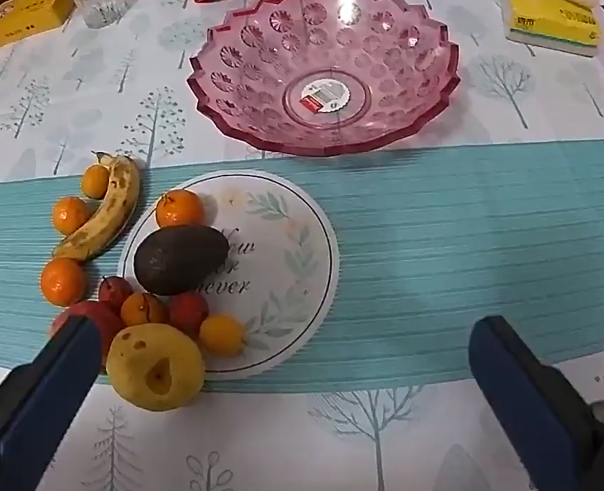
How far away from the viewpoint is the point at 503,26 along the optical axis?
50.8 cm

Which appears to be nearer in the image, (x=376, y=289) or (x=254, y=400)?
(x=254, y=400)

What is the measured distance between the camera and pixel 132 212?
40.8cm

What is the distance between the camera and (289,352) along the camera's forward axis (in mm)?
346

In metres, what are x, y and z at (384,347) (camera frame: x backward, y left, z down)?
(-0.341, -0.066, 0.083)

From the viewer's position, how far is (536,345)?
12.77 inches

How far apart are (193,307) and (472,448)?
247mm

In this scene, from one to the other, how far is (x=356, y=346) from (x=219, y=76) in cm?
30.5

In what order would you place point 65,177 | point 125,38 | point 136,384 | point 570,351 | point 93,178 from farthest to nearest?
1. point 125,38
2. point 65,177
3. point 93,178
4. point 570,351
5. point 136,384

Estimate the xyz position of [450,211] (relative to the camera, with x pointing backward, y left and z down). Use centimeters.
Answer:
(-39.0, -13.9, -2.9)

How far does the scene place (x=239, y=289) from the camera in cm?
37.5

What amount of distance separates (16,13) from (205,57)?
512 millimetres

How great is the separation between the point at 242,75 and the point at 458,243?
0.291 meters

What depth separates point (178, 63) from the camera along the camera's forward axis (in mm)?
525

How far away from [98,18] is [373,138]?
52.8 centimetres

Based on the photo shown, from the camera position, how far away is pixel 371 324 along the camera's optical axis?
1.151ft

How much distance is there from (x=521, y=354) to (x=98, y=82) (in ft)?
1.968

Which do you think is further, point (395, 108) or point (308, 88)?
point (308, 88)

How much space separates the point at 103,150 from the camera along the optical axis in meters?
0.464

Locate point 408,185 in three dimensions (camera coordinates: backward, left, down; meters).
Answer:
(-0.407, -0.103, -0.056)

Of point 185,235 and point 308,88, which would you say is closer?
point 185,235

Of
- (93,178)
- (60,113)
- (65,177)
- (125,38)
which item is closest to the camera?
(93,178)

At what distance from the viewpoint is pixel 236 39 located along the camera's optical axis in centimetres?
45.7
